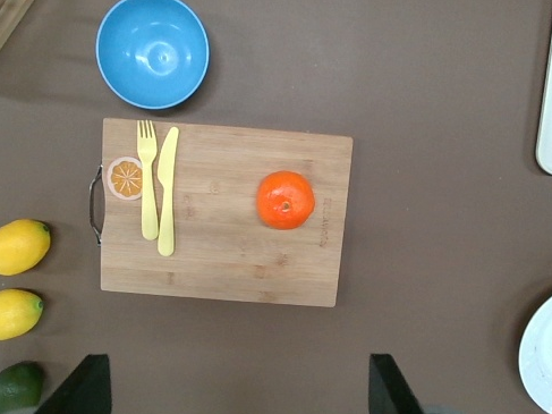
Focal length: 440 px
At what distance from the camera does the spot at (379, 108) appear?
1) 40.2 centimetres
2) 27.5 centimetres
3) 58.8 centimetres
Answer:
3) 58.8 centimetres
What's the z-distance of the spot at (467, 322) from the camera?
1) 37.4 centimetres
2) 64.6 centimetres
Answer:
2) 64.6 centimetres
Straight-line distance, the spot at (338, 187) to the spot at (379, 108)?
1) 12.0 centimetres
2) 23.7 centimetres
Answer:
1) 12.0 centimetres
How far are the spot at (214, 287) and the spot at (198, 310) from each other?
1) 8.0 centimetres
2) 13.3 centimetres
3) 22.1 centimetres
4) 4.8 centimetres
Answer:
4) 4.8 centimetres
